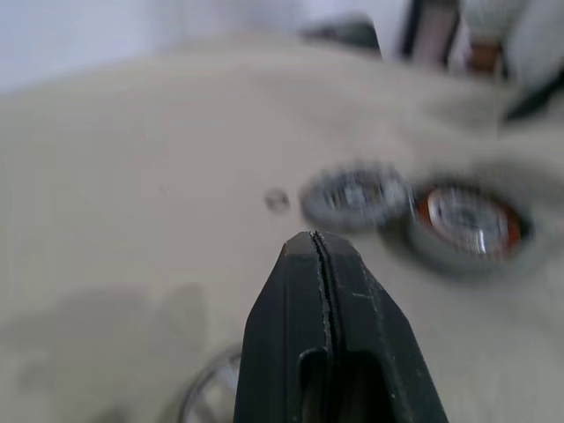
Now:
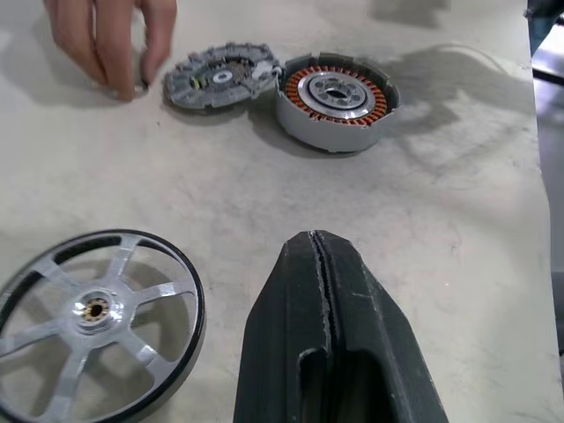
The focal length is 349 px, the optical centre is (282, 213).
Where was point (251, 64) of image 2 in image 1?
[380, 184]
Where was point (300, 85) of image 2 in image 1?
[430, 208]
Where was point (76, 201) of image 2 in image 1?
[229, 304]
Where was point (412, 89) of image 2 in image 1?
[539, 210]
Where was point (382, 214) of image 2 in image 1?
[528, 349]
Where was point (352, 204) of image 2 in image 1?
[493, 333]
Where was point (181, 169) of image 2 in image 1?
hidden
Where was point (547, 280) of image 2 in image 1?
out of view
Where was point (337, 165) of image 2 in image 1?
[470, 288]
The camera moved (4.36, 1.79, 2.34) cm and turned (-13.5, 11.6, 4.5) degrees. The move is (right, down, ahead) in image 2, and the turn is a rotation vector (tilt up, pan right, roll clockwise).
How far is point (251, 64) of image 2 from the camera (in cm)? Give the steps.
In image 1: (380, 184)
Lens distortion: small
Without the rotation = (380, 184) rotated by (13.5, -11.6, -4.5) degrees = (304, 95)
Shift in x = 304 - 251 = 53 px
Pixels from centre = 304 - 282 = 22 px
Depth = (focal length · move right - pixels from centre · move ahead) / shift = (349 · 4.36 - 22 · 2.34) / 53 = (1521.64 - 51.48) / 53 = 1470.16 / 53 = 27.7 cm
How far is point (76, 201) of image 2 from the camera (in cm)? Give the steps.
In image 1: (229, 304)
Lens distortion: small
Without the rotation = (229, 304) rotated by (13.5, -11.6, -4.5) degrees = (161, 229)
Shift in x = 161 - 76 = 85 px
Pixels from centre = 161 - 282 = -121 px
Depth = (focal length · move right - pixels from centre · move ahead) / shift = (349 · 4.36 - (-121) · 2.34) / 85 = (1521.64 - (-283.14)) / 85 = 1804.78 / 85 = 21.2 cm
